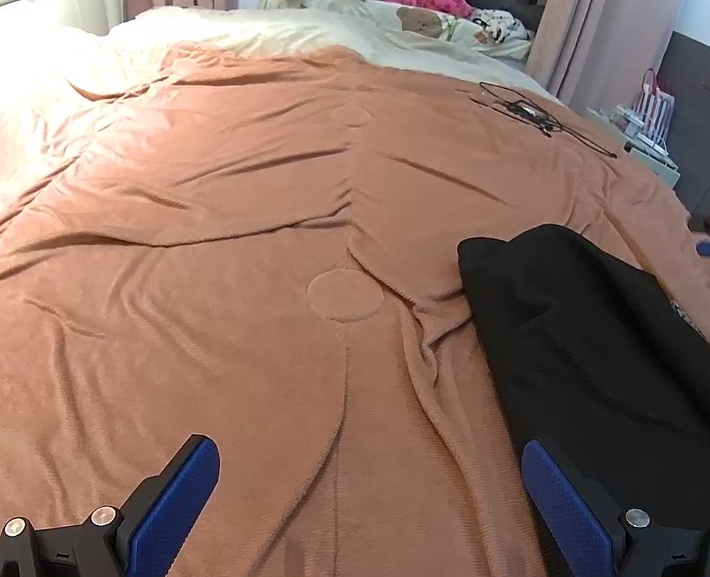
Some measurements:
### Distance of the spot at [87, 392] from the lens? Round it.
Close to 0.17 m.

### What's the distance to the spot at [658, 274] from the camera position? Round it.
Its depth is about 0.35 m.

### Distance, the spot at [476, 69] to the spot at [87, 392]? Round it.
Looks like 1.23 m.

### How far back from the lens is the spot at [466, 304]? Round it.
The camera is 0.25 m from the spot at [466, 304].

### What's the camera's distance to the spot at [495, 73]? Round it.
Somewhere near 0.99 m.

